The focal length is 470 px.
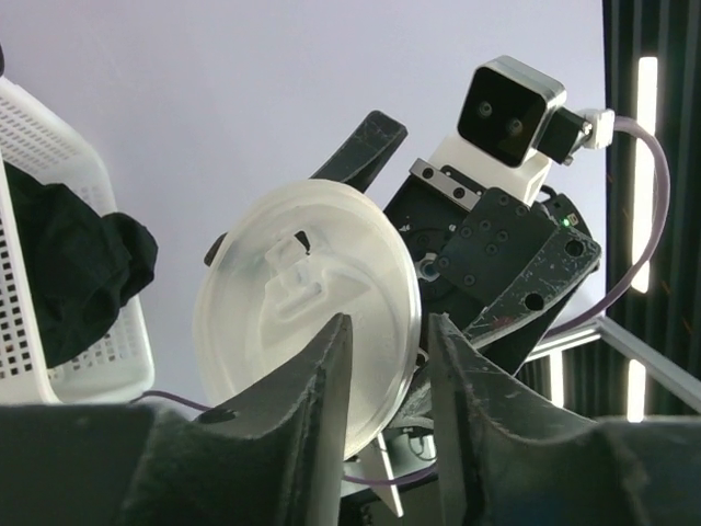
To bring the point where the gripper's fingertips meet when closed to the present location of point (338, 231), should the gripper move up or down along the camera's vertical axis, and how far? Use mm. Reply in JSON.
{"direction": "up", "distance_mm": 30}

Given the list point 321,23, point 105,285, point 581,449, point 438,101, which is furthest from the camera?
point 438,101

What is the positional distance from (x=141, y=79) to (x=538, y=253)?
67.1 cm

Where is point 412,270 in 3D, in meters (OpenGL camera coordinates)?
(0.020, -0.002, -0.147)

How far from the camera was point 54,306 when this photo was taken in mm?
522

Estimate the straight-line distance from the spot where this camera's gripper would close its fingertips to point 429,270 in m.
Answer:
0.09

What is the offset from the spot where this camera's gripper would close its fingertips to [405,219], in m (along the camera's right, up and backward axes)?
(0.017, 0.042, -0.102)

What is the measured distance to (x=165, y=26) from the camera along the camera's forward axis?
0.67 metres

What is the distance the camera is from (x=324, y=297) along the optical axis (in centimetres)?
16.2

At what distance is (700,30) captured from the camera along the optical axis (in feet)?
5.83

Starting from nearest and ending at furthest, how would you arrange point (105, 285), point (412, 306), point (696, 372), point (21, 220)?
point (412, 306) < point (21, 220) < point (105, 285) < point (696, 372)

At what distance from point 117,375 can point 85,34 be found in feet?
1.51

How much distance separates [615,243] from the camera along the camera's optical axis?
2.55 metres

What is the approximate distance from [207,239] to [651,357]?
81.0 cm

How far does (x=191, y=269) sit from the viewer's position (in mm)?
805

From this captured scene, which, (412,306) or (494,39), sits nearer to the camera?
(412,306)

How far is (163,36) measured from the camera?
0.68 meters

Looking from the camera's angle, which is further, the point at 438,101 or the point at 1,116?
the point at 438,101

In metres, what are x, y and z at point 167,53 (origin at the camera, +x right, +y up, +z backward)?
(-0.257, 0.296, -0.686)

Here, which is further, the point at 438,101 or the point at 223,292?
the point at 438,101

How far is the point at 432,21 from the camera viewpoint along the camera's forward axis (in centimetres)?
72.8

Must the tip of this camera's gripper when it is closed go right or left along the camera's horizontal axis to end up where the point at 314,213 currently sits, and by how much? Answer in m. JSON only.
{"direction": "left", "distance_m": 0.024}

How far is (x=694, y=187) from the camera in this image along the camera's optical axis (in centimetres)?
196.2

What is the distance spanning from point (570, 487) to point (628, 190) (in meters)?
2.77

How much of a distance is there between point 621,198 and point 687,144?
20.31 inches

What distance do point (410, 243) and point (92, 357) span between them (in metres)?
0.58

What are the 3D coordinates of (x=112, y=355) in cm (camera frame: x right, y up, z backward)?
(-32.2, -12.6, -66.8)
